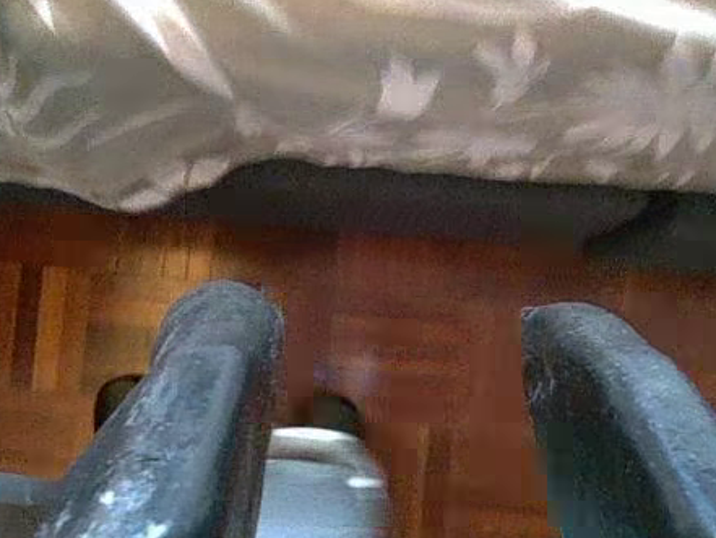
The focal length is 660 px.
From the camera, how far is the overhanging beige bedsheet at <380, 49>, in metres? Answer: 0.29
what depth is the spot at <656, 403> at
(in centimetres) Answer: 7
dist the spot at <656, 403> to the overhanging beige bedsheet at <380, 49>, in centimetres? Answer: 25
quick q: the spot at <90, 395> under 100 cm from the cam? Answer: Yes.
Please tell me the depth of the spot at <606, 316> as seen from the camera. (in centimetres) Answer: 9
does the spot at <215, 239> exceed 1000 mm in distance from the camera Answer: No.
